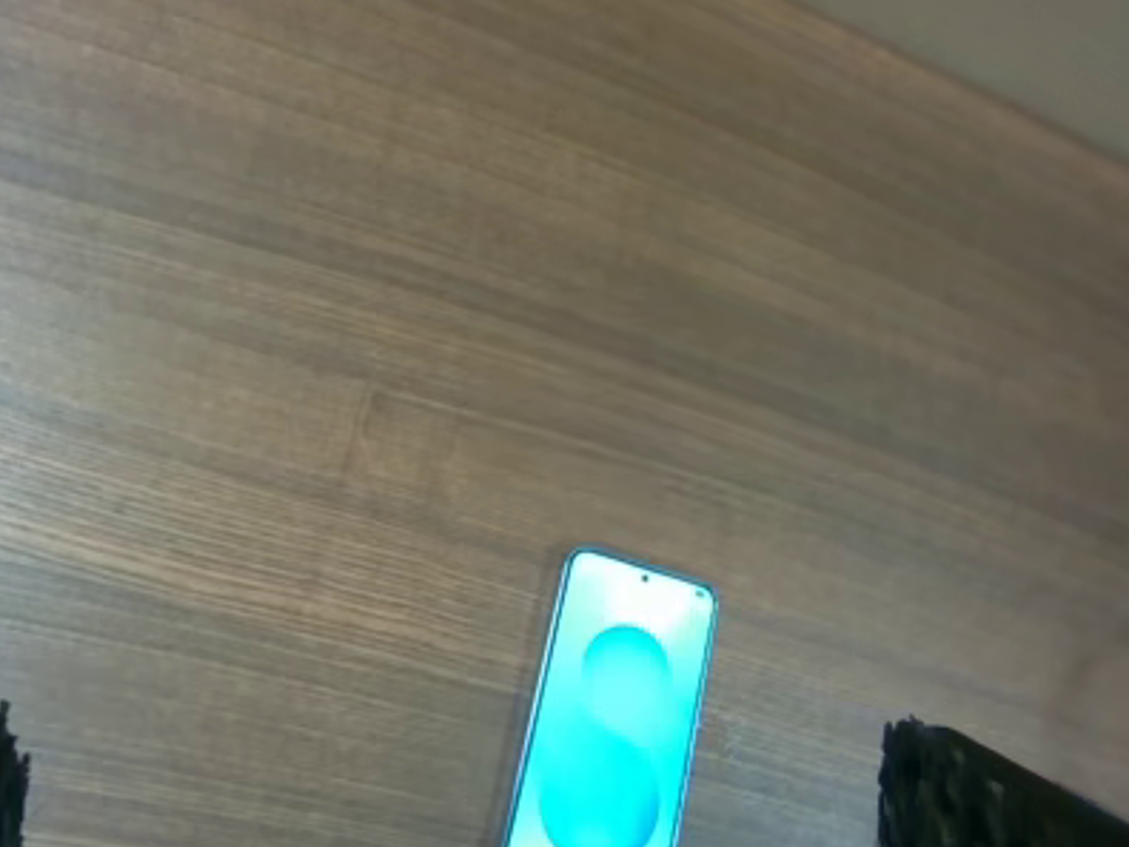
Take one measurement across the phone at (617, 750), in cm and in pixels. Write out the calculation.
Physical size ≈ 6.9 cm
Edges: (529, 731), (688, 766)
Size in pixels = sqrt((688 - 529)^2 + (766 - 731)^2) = 163 px
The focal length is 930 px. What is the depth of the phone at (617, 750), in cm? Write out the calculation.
Distance from the camera = focal length * physical size / size in pixels = 930 * 6.9 / 163 = 39.4 cm
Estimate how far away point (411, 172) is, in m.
0.412
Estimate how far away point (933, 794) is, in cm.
9.2
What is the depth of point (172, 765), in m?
0.331
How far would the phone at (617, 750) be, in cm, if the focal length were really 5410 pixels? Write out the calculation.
Distance from the camera = focal length * physical size / size in pixels = 5410 * 6.9 / 163 = 229.0 cm
